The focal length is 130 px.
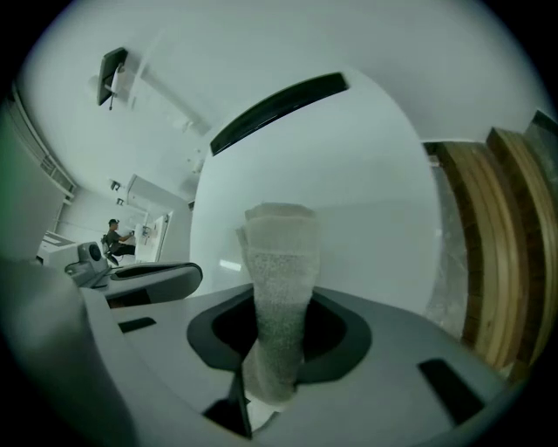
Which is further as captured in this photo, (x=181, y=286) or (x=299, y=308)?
(x=181, y=286)

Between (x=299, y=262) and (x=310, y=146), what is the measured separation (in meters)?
0.133

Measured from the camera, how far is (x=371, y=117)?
0.106m

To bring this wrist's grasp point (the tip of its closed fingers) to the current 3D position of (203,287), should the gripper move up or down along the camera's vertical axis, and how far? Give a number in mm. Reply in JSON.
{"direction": "down", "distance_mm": 60}

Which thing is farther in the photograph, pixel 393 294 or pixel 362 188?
pixel 362 188

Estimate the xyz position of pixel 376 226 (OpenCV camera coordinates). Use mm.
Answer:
(77, 3, 92)

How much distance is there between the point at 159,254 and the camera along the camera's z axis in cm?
63.7

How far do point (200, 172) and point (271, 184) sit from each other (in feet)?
2.604

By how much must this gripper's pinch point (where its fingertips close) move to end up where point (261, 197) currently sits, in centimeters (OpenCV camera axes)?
(-1.5, -8.3, 5.5)

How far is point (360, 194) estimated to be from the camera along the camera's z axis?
10.3 centimetres

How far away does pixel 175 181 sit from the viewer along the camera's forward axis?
0.962 metres

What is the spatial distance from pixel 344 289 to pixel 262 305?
0.067 metres

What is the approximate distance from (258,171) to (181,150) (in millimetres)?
814

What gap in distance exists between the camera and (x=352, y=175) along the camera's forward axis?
0.110 metres

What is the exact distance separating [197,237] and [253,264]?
0.726 ft

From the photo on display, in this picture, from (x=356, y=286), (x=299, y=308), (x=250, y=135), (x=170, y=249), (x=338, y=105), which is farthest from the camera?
(x=170, y=249)

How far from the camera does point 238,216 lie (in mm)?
178

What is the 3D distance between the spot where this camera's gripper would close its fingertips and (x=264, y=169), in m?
0.139

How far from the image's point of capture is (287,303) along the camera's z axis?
2.63 inches

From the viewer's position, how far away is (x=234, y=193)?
19.3 centimetres

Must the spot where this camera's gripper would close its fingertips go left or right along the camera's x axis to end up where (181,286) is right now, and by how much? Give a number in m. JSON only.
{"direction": "left", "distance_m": 0.083}

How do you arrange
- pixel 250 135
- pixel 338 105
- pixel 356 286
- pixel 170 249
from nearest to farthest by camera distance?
1. pixel 356 286
2. pixel 338 105
3. pixel 250 135
4. pixel 170 249

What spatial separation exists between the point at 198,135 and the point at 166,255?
732 millimetres

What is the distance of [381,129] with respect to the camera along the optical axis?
0.100 metres

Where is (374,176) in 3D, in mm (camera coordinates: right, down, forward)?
(84, -40, 99)

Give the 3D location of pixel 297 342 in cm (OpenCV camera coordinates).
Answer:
(1.2, 8.4, 7.2)
